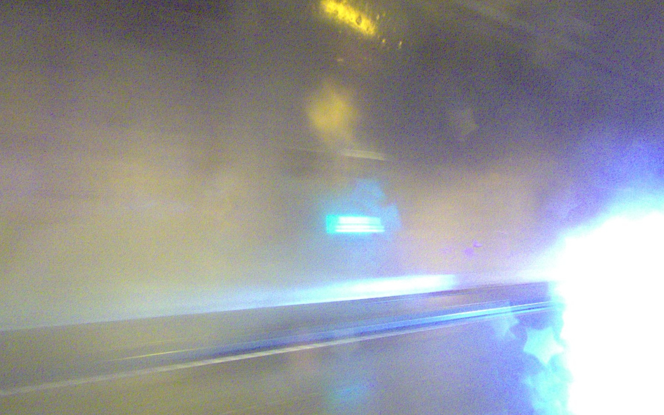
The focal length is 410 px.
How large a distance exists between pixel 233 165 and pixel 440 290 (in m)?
4.72

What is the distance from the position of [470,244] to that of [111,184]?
281 inches

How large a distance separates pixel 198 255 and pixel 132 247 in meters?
0.88

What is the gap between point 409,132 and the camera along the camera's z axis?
7994 millimetres

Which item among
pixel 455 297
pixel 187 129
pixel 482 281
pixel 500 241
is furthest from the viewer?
pixel 500 241

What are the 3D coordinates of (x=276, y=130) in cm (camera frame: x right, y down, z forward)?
(-90, -120, 667)

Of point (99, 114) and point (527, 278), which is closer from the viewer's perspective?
point (99, 114)

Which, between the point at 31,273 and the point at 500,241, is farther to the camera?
the point at 500,241

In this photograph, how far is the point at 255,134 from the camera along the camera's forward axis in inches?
255

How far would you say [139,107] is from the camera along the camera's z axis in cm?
566

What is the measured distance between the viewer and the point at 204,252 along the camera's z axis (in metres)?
6.06

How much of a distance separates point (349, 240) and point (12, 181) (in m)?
4.94

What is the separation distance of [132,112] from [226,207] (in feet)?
5.88

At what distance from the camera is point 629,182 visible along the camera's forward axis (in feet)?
42.1

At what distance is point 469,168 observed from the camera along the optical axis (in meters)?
9.05

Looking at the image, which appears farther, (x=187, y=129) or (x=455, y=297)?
(x=455, y=297)

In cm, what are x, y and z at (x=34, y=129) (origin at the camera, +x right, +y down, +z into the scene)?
(-369, -93, 512)

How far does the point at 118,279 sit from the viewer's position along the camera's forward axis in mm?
5453

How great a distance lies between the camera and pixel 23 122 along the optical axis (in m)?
5.06

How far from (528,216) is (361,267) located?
207 inches

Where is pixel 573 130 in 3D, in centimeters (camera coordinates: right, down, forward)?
(639, -194, 1072)

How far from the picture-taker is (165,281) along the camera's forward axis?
5.73 meters

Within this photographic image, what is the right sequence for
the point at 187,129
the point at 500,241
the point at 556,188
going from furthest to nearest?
the point at 556,188, the point at 500,241, the point at 187,129
